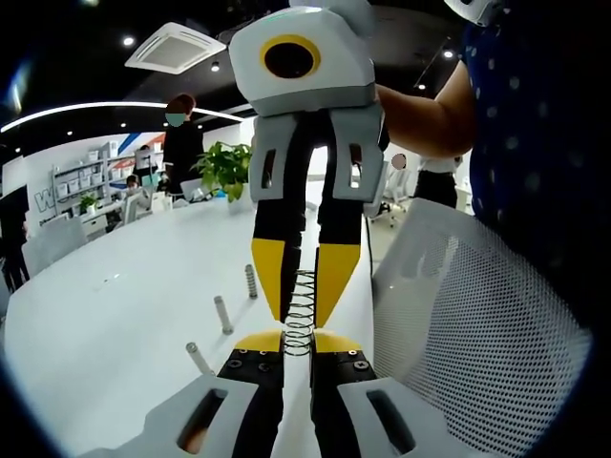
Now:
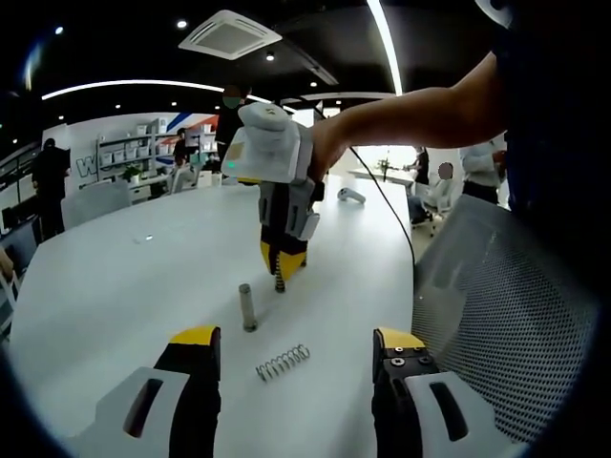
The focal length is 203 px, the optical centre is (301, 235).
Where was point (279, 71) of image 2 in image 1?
[224, 81]
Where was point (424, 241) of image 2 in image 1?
[384, 232]
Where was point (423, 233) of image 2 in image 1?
[382, 225]
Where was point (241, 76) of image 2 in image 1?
[186, 90]
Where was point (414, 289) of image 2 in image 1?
[376, 302]
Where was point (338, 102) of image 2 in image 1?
hidden
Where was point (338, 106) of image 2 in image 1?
hidden
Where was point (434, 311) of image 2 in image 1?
[399, 326]
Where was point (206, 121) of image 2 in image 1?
[156, 140]
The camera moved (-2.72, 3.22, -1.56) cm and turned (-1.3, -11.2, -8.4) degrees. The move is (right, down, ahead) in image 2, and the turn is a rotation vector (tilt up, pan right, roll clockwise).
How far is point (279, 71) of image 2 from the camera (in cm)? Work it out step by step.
Same point in image 1: (224, 81)
Lens distortion: too large to triangulate
Estimated depth: about 345.6 cm
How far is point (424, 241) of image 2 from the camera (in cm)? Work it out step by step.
Same point in image 1: (384, 232)
Lens distortion: too large to triangulate
Estimated depth: about 249.6 cm
